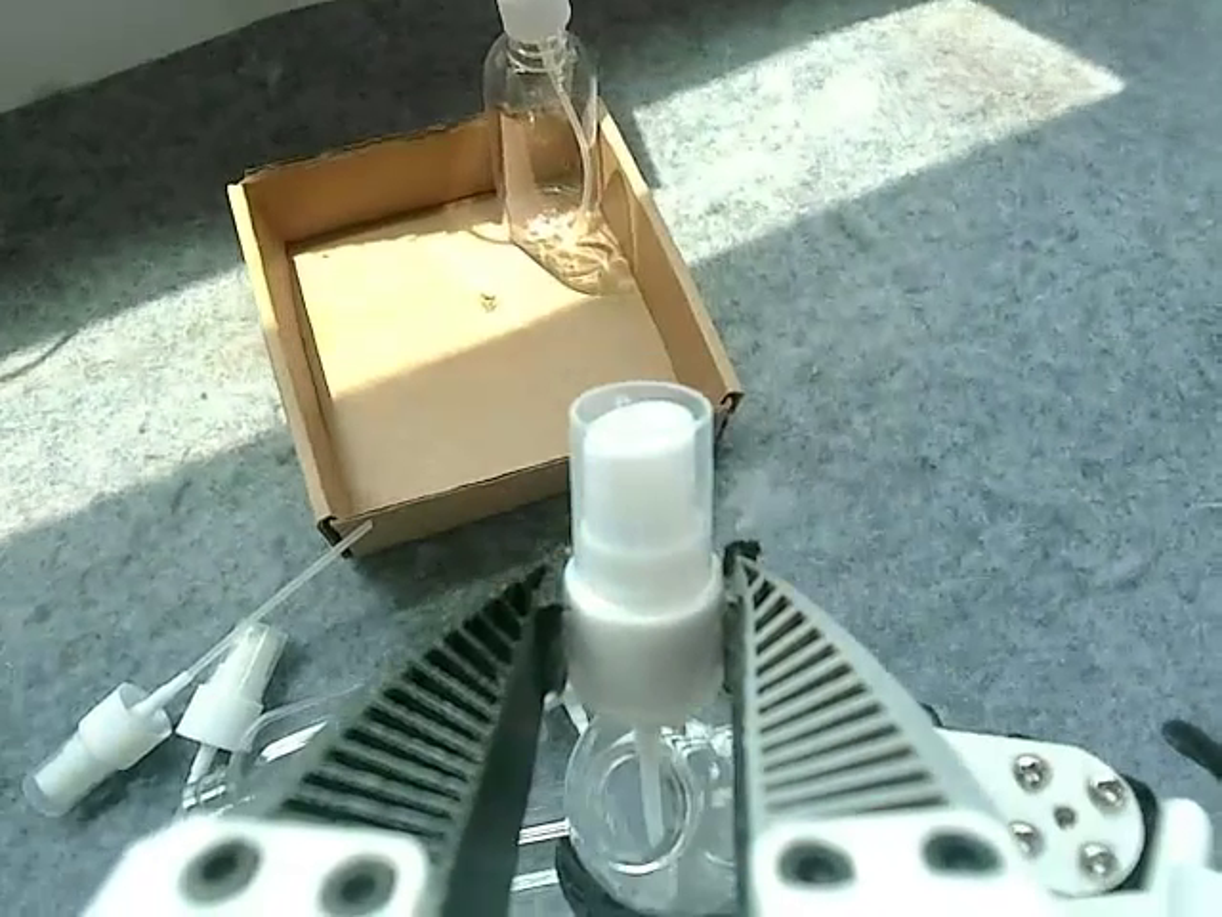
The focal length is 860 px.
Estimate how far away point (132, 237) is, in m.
0.37
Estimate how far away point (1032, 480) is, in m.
0.34
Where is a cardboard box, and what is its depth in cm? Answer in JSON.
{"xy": [430, 352], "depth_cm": 35.3}
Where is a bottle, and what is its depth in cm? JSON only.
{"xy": [541, 81], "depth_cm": 29.8}
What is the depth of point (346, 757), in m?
0.09
